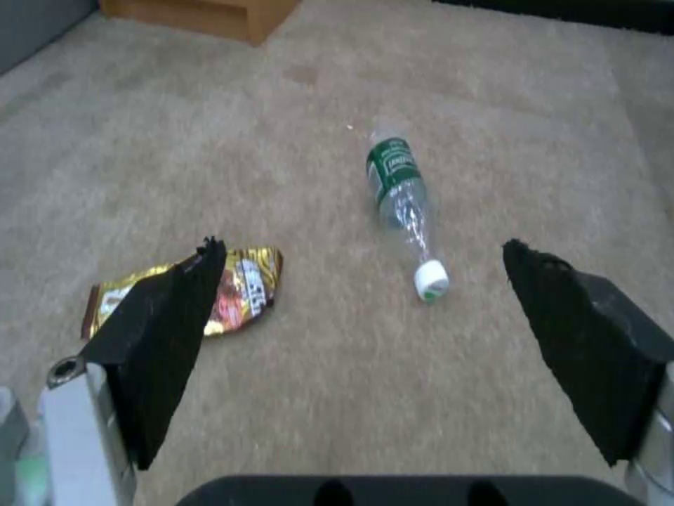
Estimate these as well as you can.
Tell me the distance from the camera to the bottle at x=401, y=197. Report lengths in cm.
Approx. 36.8 centimetres
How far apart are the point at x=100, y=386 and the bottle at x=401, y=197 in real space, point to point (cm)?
Approx. 32.9 centimetres
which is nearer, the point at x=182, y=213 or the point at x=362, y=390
The point at x=362, y=390
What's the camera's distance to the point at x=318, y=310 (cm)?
Approx. 35.1 centimetres
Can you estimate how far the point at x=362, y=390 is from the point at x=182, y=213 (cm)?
Approx. 28.3 centimetres
